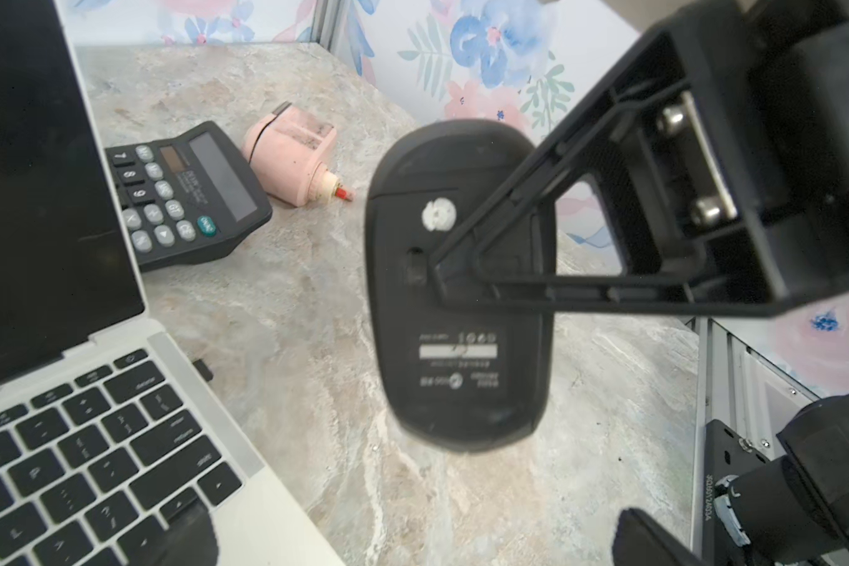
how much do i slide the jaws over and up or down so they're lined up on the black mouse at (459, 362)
Right: 1.2 centimeters, up: 1.2 centimeters.
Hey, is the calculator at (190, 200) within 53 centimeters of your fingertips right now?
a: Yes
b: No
a
